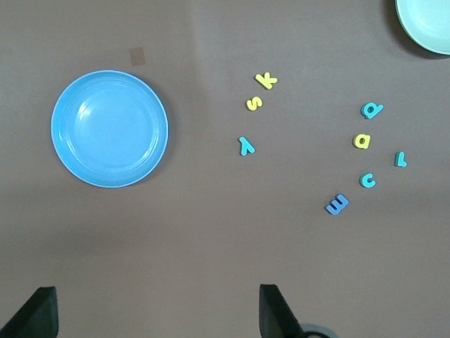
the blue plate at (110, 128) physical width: 7.8 inches.
